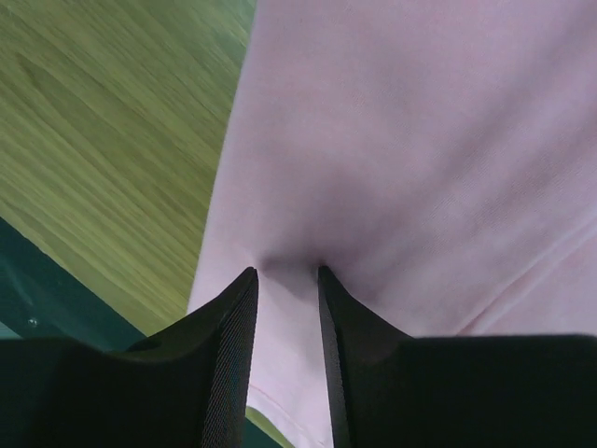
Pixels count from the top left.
**Question:** Which way must you shift to be aligned with the pink cloth located at (411, 144): left or right?
**Answer:** right

**Question:** How much more forward travel do the fingers need to be level with the pink cloth located at (411, 144) in cm?
**Answer:** 0.9 cm

